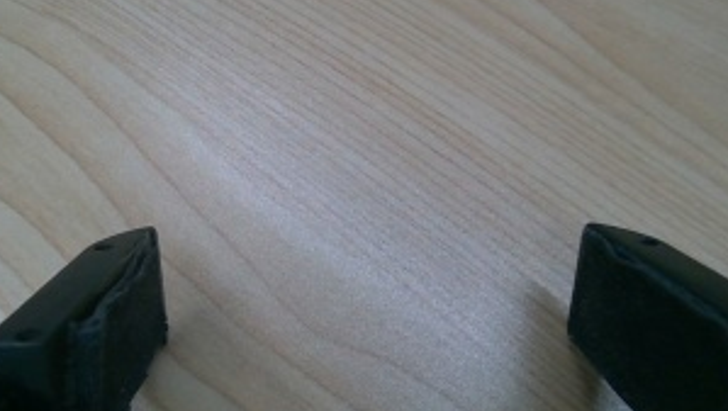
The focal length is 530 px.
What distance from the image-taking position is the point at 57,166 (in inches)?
4.65

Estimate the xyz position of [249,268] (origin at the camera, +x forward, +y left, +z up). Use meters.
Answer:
(0.109, 0.024, -0.013)

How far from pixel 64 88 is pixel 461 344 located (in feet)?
0.373

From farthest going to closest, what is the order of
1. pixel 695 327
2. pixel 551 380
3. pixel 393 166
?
pixel 393 166, pixel 551 380, pixel 695 327

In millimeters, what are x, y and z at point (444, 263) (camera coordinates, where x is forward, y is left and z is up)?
(112, -17, -12)

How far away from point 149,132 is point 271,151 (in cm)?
3.0

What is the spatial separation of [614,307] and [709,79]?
94 millimetres

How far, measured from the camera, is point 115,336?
65mm

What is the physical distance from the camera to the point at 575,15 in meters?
0.154

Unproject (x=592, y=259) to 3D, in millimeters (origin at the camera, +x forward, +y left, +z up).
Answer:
(87, -36, -9)

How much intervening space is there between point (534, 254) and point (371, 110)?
0.051 meters

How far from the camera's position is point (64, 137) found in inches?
4.81

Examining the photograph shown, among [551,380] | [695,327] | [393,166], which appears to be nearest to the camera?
[695,327]

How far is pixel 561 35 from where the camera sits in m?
0.149

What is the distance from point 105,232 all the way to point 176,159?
2.3 cm

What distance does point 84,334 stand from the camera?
0.191 ft

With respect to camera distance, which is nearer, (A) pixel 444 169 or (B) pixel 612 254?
(B) pixel 612 254

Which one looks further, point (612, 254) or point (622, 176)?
point (622, 176)

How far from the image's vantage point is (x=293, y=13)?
0.486ft

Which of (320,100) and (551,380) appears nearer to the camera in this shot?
(551,380)

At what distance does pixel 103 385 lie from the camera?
0.061m

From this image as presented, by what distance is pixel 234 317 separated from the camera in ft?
0.341

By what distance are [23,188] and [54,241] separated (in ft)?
0.056
